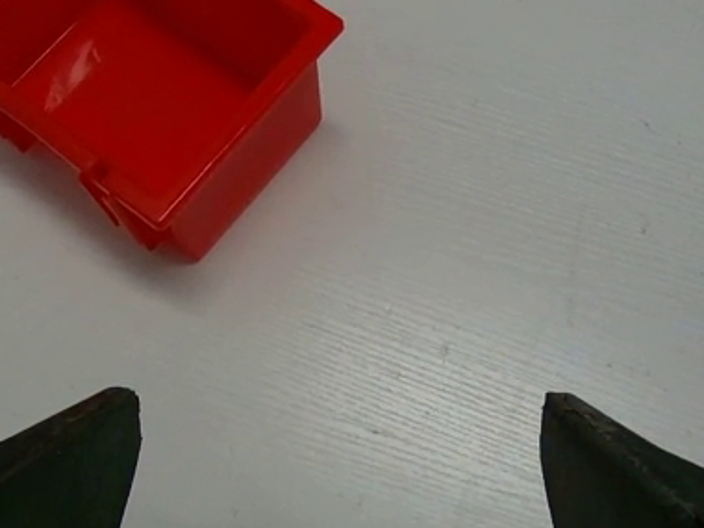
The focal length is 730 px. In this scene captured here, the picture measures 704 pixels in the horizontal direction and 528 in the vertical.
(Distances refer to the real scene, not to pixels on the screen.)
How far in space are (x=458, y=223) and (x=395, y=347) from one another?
0.237 feet

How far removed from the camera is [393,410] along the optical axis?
0.34m

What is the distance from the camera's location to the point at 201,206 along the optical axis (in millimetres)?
325

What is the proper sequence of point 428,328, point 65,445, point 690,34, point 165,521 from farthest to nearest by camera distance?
1. point 690,34
2. point 428,328
3. point 165,521
4. point 65,445

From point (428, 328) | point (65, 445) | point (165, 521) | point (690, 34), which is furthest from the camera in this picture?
point (690, 34)

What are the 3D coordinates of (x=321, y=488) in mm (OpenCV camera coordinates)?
(-14, 103, 327)

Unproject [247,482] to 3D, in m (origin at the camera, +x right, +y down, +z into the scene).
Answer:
(-0.048, 0.101, 0.328)

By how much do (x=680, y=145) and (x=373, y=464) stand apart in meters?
0.23

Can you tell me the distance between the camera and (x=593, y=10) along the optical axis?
0.41 m

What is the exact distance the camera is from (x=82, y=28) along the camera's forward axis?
408 millimetres

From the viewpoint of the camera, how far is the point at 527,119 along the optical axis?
0.39 metres

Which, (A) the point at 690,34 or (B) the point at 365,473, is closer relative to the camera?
(B) the point at 365,473

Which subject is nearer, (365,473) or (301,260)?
(365,473)

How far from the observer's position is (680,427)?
335 mm

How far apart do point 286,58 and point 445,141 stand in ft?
0.36

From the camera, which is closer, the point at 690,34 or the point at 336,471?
the point at 336,471

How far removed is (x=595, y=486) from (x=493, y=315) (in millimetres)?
246

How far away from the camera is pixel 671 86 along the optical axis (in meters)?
0.40

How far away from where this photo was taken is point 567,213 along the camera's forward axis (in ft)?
1.22

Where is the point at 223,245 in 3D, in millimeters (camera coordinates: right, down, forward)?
(-64, -9, 368)

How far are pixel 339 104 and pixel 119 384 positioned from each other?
183 millimetres

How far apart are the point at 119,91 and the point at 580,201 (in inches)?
9.80

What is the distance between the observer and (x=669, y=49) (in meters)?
0.41
